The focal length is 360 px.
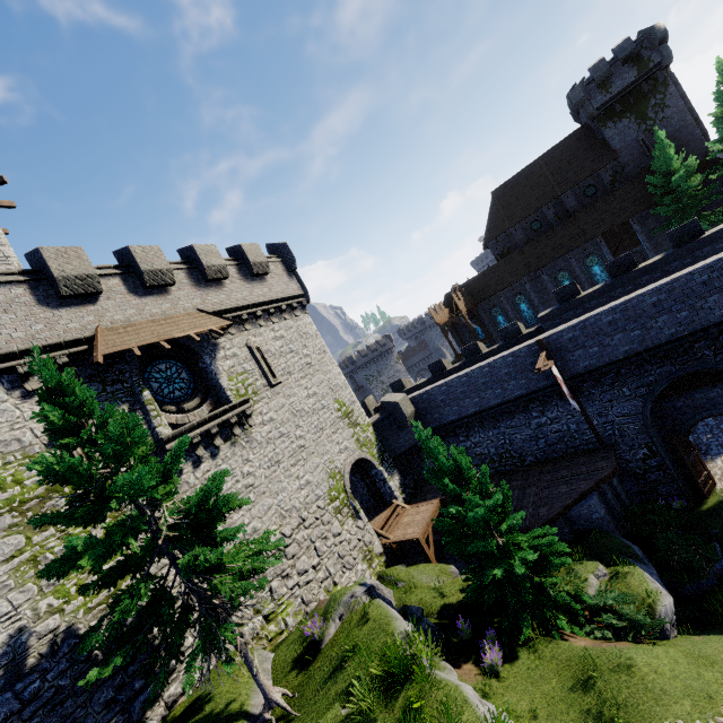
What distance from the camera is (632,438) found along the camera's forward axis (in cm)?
1945

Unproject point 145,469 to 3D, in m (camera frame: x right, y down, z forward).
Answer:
(-4.75, 2.37, 7.94)

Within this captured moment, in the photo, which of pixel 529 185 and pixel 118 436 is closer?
pixel 118 436

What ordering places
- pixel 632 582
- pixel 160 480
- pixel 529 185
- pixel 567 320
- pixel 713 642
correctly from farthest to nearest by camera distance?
pixel 529 185
pixel 567 320
pixel 632 582
pixel 713 642
pixel 160 480

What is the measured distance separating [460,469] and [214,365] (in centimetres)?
1131

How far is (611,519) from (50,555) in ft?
73.1

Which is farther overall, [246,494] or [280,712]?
[246,494]

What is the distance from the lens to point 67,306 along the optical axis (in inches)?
500

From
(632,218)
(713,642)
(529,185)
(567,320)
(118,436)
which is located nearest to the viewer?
(118,436)

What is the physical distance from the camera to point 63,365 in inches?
475

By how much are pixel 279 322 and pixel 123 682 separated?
15.6 meters

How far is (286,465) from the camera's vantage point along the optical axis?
670 inches

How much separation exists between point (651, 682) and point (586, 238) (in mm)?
39501

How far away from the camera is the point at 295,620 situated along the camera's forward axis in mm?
13336

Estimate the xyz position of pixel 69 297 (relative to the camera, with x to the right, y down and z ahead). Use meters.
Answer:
(-10.34, -2.26, 12.80)

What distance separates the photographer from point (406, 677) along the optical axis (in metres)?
8.28

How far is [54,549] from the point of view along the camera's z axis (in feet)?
33.6

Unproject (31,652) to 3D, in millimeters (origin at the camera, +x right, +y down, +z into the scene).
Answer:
(-8362, 7362, 9148)

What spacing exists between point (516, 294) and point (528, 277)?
2237 mm

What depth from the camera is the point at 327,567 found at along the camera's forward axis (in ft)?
51.4

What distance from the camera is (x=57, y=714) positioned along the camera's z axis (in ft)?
28.3

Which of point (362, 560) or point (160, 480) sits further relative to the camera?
point (362, 560)

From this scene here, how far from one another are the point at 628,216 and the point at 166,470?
4446cm
